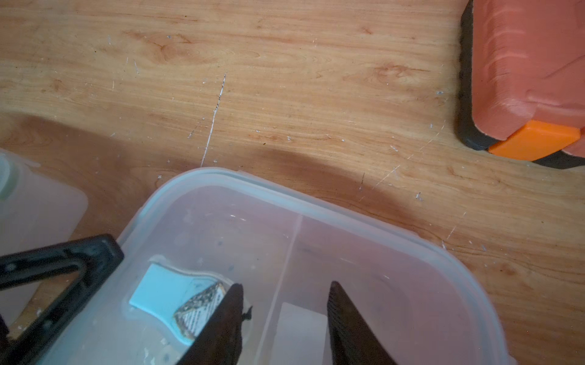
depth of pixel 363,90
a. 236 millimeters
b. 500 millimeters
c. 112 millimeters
a.

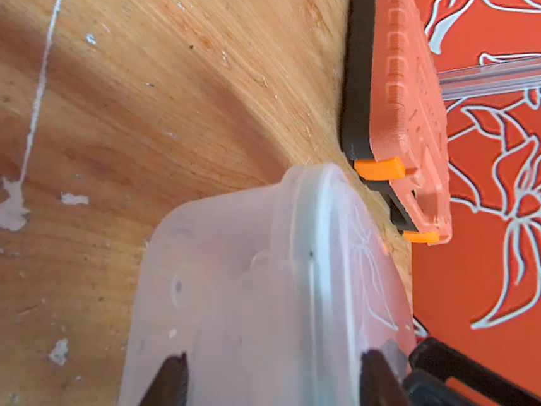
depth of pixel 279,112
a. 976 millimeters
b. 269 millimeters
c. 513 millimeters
b.

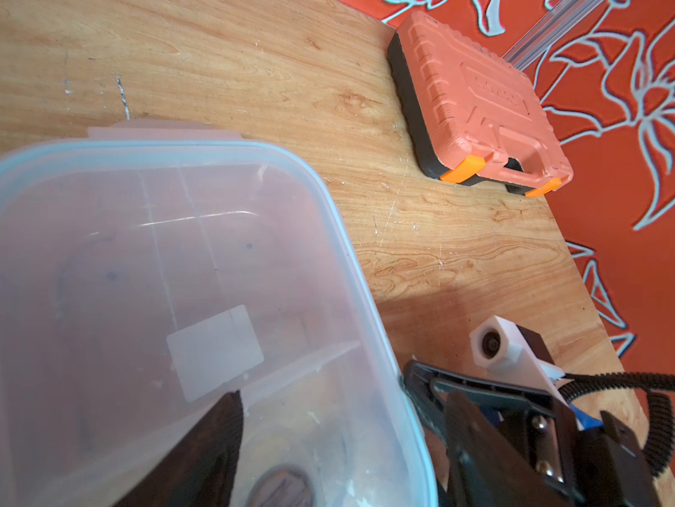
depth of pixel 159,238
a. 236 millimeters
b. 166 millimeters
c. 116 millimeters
b.

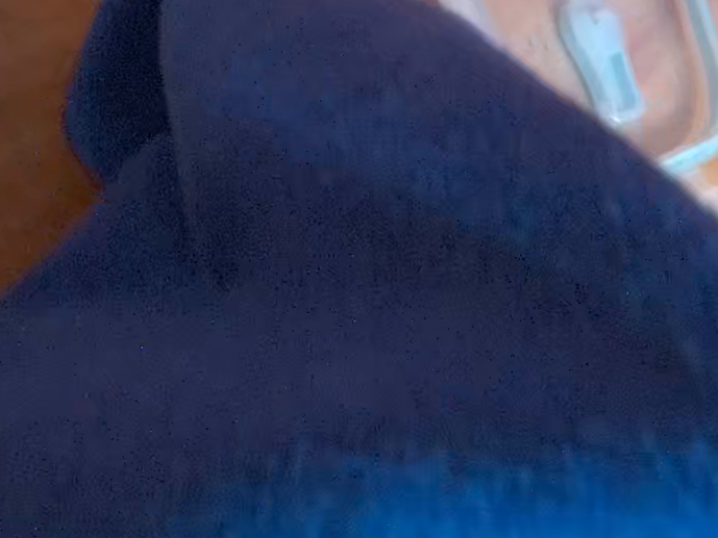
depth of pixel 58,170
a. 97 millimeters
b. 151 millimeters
b.

